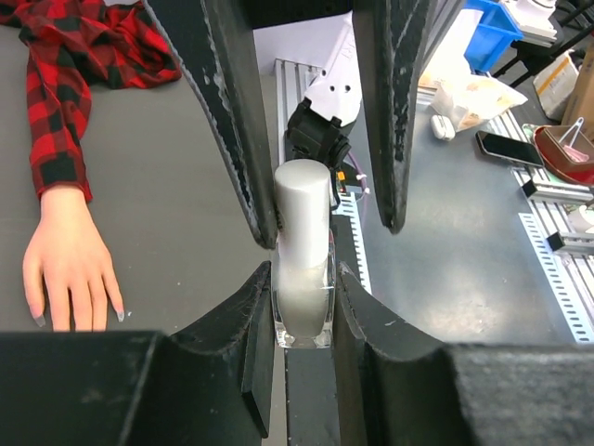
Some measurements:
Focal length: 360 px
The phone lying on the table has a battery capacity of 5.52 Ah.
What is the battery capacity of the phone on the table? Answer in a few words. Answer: 5.52 Ah
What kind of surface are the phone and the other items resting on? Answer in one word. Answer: Table
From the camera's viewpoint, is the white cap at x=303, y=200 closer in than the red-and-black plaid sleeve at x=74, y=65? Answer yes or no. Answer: yes
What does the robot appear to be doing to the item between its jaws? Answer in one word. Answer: Grasping
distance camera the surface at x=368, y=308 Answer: ~9.7 centimetres
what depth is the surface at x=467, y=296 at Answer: ~55.9 centimetres
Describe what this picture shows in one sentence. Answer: Dark gripper jaws hold a small clear container with a white top above a grey table, with a mannequin-like hand in a red-and-black plaid sleeve on the left and a white robot arm, a phone and assorted items in the background.
